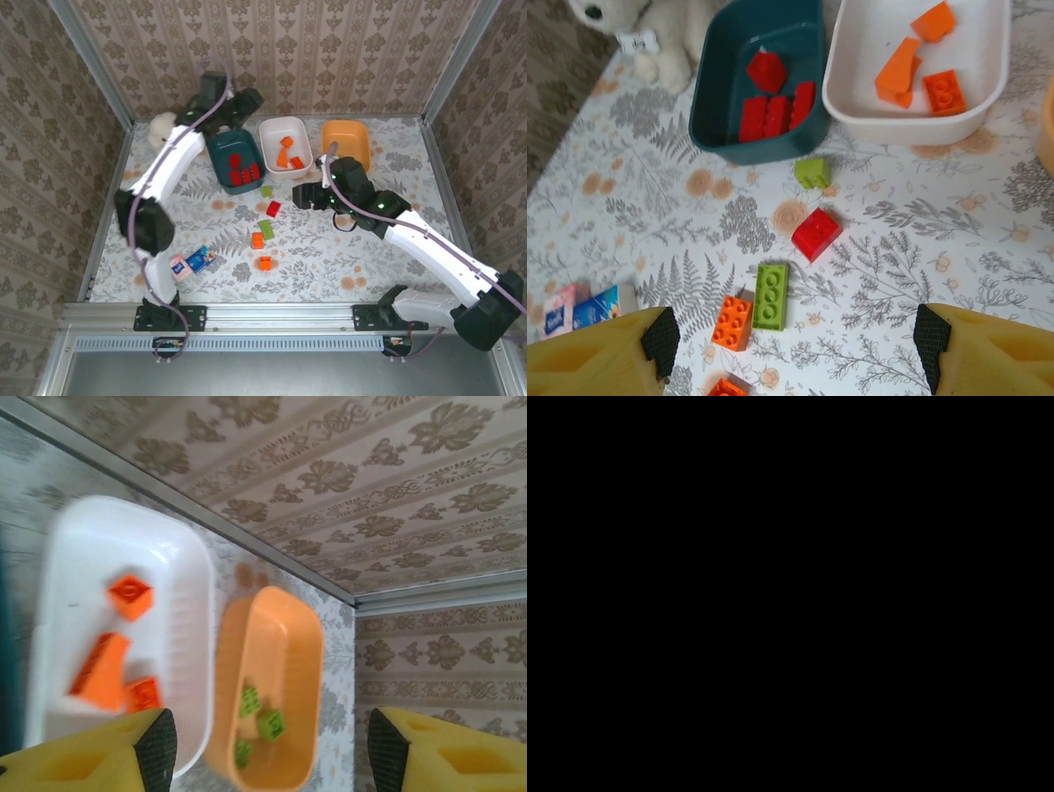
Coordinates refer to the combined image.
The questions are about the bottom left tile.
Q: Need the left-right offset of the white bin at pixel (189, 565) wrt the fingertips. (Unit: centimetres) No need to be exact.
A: left by 9 cm
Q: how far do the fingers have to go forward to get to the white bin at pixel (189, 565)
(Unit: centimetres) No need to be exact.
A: 32 cm
